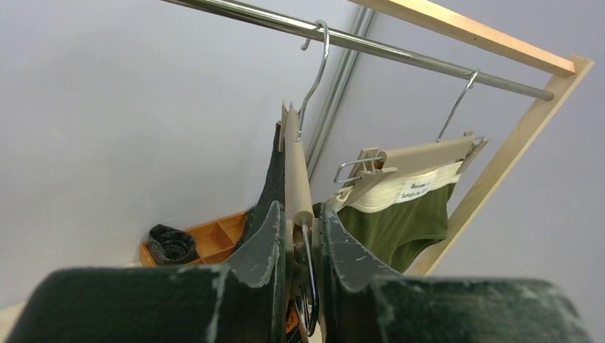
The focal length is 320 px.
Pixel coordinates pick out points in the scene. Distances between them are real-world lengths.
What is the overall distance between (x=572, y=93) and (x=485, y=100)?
0.399 ft

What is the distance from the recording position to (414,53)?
0.262 meters

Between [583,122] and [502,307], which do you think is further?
[583,122]

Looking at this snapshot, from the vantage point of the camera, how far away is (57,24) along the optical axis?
38.0 centimetres

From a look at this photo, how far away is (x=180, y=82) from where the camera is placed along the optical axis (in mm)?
525

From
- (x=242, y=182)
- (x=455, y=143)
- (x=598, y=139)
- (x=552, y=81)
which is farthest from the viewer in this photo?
(x=242, y=182)

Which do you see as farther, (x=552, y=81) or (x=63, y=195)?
(x=63, y=195)

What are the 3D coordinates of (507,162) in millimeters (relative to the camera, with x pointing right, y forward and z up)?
(262, 401, 11)

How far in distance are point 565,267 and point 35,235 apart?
2.793ft

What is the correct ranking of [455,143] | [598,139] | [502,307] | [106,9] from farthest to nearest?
[598,139], [106,9], [455,143], [502,307]

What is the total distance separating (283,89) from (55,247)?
1.648ft

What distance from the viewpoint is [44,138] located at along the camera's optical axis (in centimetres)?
43.5

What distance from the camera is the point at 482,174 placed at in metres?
0.426

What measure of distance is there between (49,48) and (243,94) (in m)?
0.305

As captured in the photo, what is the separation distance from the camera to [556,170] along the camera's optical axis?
505mm

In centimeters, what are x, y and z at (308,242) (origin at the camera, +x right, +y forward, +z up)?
(0.2, 12.5, -2.8)

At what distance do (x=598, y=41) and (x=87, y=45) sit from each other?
2.309 feet

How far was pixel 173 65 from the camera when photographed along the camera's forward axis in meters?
0.502

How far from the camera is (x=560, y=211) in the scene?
0.508m

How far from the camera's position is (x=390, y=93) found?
0.693m

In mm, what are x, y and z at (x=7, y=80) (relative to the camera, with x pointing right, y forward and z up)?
(-349, 376, 107)

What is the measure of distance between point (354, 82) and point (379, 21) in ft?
0.455
